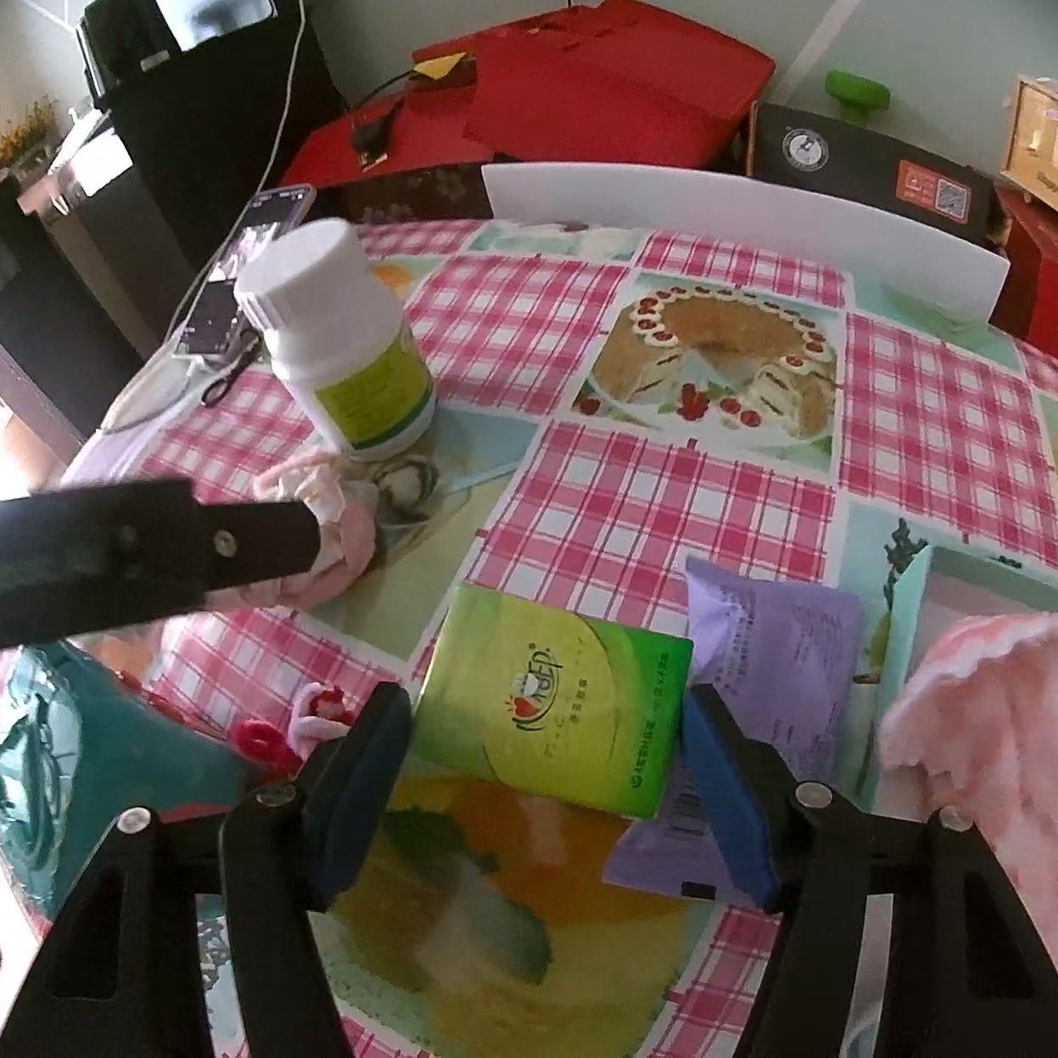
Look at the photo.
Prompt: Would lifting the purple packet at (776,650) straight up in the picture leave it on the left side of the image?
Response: no

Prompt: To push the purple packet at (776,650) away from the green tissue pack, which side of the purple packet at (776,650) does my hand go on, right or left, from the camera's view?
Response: left

